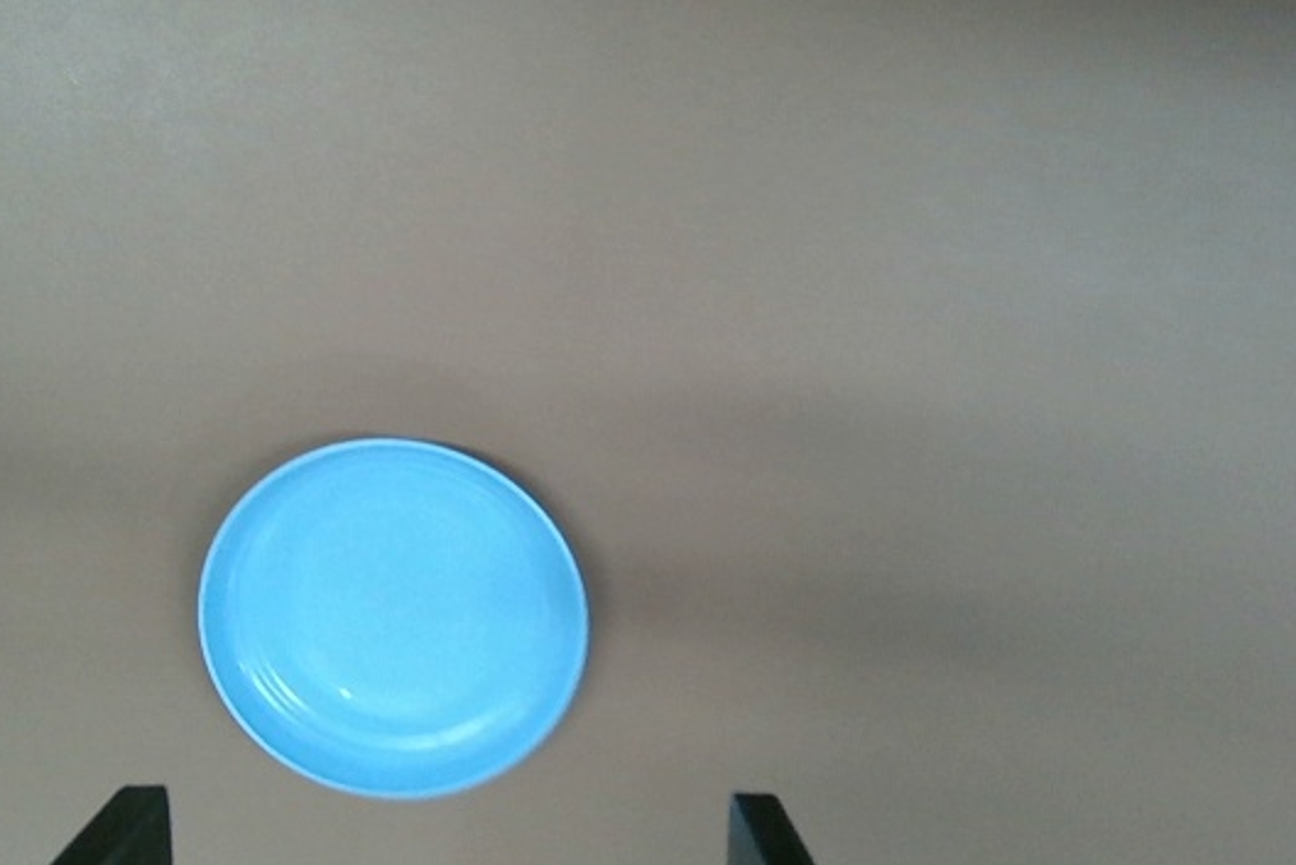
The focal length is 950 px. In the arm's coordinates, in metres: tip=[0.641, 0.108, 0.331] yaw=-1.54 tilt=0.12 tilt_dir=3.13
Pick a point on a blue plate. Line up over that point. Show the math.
Blue plate: at (393, 596)
Spot straight below the gripper: (496, 434)
Error right in the image: about -0.055 m
Error up in the image: about -0.085 m
Image right, in the arm's axes = (cos(yaw), sin(yaw)) = (cos(-1.54), sin(-1.54)) = (0.031, -1.000)
Image up, in the arm's axes = (-sin(yaw), cos(yaw)) = (1.000, 0.031)
Move = error right * image right + error up * image up = -0.055 * (0.031, -1.000) + (-0.085) * (1.000, 0.031) = (-0.087, 0.052) m
Goal = tip + move = (0.641, 0.108) + (-0.087, 0.052) = (0.554, 0.160) m
Length of the move = sqrt((-0.087)^2 + 0.052^2) = 0.101 m
Lined up before the move (within 0.02 m)? 0.101 >= 0.02, so no
